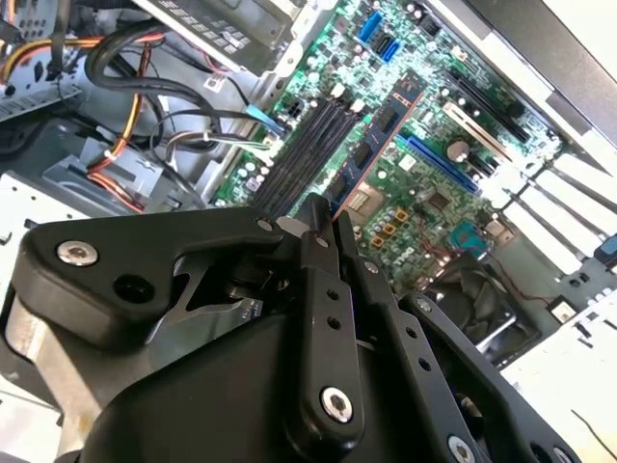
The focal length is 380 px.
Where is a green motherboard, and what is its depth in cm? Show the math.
Pixel: (422, 195)
Edge pixels: (312, 45), (486, 222)
Span in the image = sqrt((486 - 312)^2 + (222 - 45)^2) = 248 px
Real span ≈ 23.7 cm
Depth = focal length * real span / span in the image = 380 * 23.7 / 248 = 36.3 cm
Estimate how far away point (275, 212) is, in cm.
38.0
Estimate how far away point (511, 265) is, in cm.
34.3
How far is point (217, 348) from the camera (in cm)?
7.0
